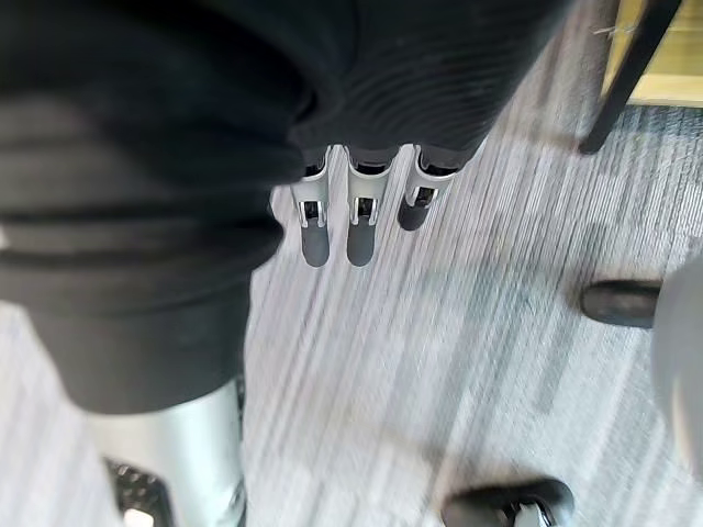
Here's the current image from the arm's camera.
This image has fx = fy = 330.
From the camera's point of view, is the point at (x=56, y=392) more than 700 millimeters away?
Yes
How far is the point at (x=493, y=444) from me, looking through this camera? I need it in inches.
20 inches
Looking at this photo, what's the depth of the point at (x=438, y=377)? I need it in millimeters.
539 millimeters
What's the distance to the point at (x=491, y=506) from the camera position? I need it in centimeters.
49 centimeters
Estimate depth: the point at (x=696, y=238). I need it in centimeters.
44 centimeters
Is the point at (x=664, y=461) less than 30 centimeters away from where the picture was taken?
No
